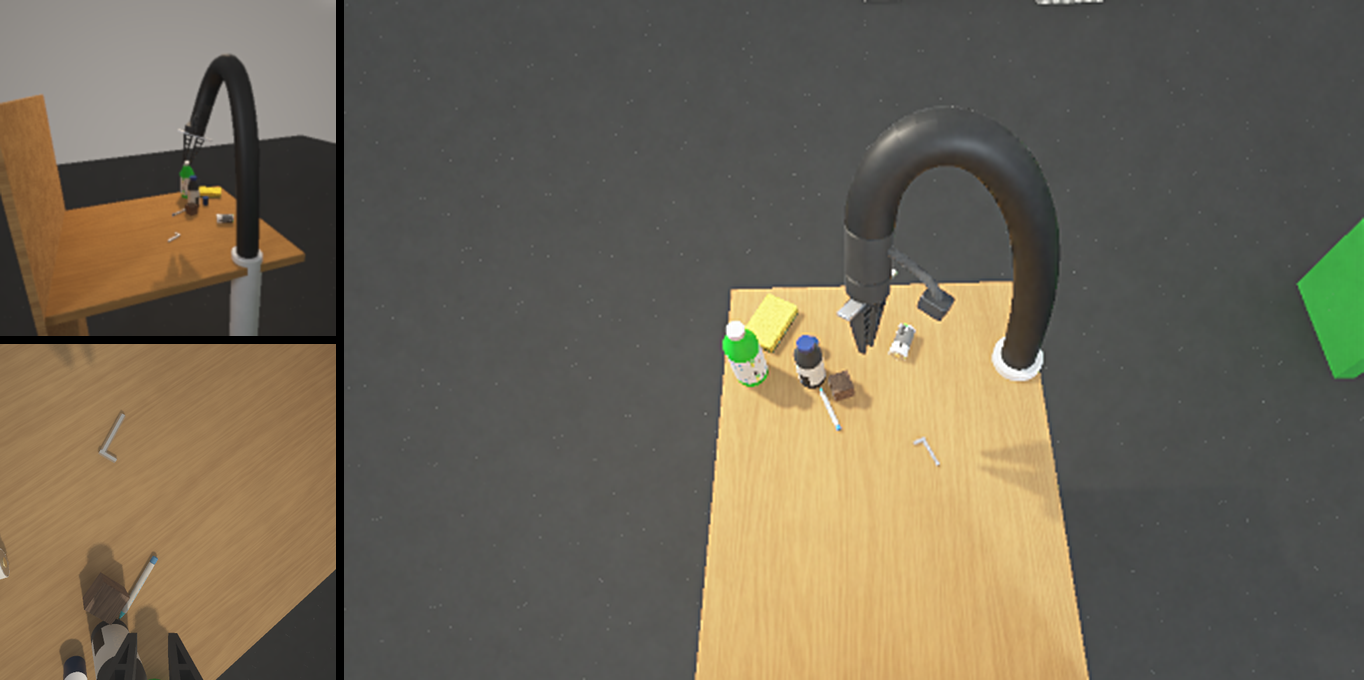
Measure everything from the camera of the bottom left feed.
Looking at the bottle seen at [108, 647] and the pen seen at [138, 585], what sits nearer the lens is the bottle.
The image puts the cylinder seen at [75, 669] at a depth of 34.0 cm.
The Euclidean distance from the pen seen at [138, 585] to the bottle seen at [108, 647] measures 8.4 cm.
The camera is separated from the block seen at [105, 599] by 33.2 cm.
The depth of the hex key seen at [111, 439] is 34.6 cm.
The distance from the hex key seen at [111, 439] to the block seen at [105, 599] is 18.9 cm.
